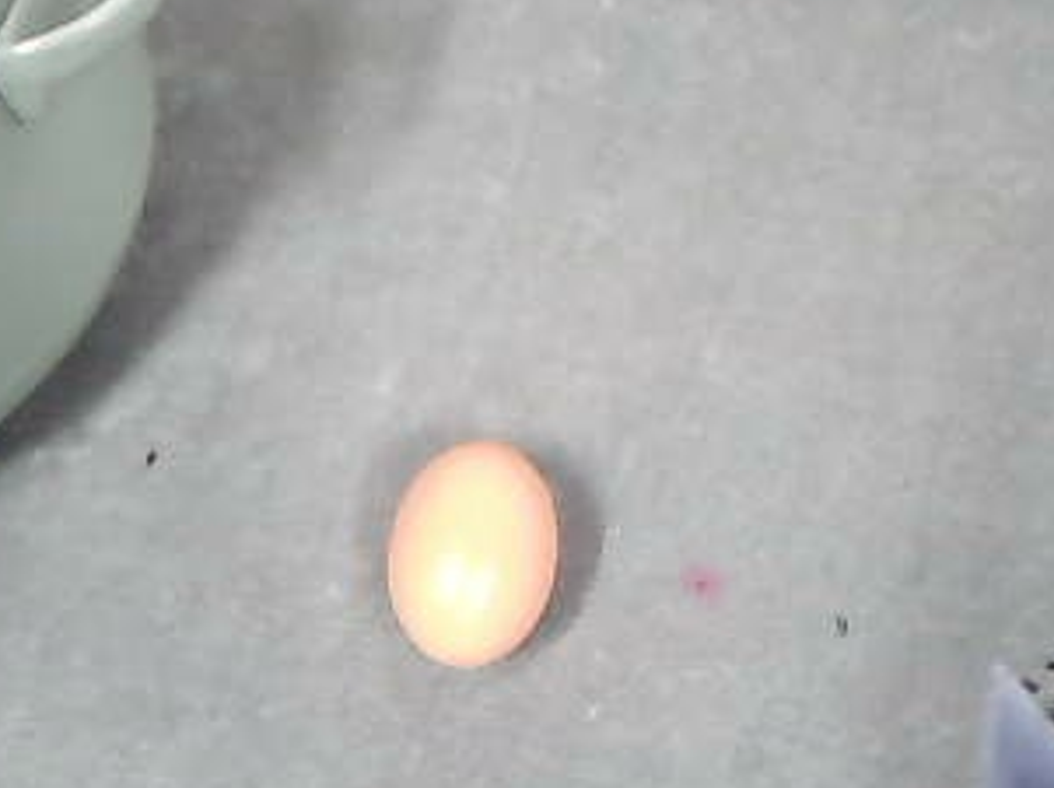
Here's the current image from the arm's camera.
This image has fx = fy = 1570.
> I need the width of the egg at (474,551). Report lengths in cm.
4.4 cm
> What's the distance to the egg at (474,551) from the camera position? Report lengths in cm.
38.5 cm
